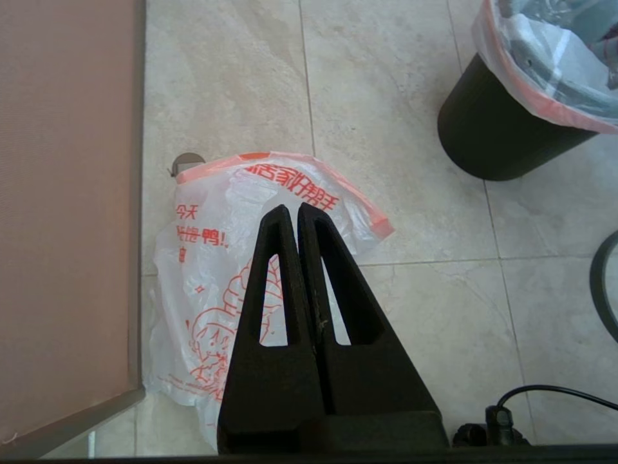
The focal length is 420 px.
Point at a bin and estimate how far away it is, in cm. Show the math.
Location: (490, 138)
Edges: (446, 97), (546, 162)
Span in pixels = √((546 − 446)² + (162 − 97)²) = 119 px
Real span ≈ 19.0 cm
Depth = focal length × real span ÷ span in pixels = 420 × 19.0 ÷ 119 = 67.1 cm
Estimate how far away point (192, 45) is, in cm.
78.4
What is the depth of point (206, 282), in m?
0.483
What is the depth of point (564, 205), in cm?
74.8
